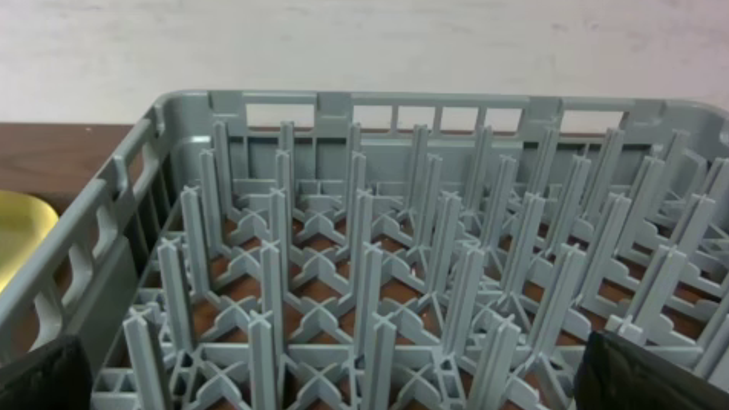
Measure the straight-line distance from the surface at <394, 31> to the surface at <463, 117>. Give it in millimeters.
About 122 mm
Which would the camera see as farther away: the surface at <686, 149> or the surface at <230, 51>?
The surface at <230, 51>
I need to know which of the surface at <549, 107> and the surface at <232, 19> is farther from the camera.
The surface at <232, 19>
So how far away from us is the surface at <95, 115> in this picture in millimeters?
About 574 mm
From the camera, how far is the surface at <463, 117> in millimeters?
About 563 mm
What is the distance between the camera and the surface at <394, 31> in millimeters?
About 551 mm
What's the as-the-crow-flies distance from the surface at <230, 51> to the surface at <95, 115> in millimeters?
About 188 mm
